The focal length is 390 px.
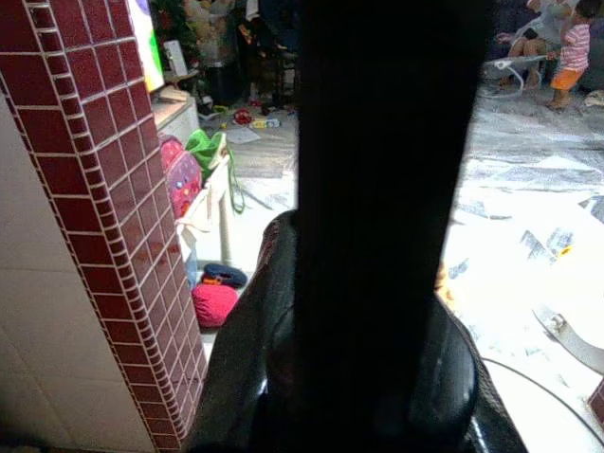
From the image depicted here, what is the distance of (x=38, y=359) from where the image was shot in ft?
2.10

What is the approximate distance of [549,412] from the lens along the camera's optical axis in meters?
0.86

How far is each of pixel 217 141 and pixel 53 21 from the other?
65.0 cm

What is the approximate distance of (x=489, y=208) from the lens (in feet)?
5.11

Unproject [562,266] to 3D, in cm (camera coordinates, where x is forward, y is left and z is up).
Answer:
(121.9, -83.0, -12.8)

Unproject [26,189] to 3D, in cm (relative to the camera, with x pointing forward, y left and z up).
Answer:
(44.8, 32.0, 4.3)

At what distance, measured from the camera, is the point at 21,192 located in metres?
0.45

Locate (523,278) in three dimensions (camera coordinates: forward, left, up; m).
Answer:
(1.199, -0.693, -0.161)

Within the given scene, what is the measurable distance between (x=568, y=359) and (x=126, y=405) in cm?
100.9

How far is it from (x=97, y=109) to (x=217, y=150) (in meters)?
0.58

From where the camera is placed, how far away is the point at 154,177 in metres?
0.58

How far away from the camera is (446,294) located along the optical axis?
1160mm

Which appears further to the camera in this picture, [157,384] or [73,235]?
[157,384]

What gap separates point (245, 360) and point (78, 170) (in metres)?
0.45

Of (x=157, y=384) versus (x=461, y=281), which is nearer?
(x=157, y=384)

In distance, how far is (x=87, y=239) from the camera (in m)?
0.48

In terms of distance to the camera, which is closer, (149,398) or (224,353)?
(224,353)

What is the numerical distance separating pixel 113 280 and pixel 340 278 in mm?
527

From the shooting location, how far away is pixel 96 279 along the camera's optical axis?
0.52m

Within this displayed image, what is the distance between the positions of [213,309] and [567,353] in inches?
36.11

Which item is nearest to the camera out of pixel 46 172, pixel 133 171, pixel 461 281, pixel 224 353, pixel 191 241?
pixel 224 353

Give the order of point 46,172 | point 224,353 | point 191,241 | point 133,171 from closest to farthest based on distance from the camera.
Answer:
point 224,353, point 46,172, point 133,171, point 191,241

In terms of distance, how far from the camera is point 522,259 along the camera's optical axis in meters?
1.28
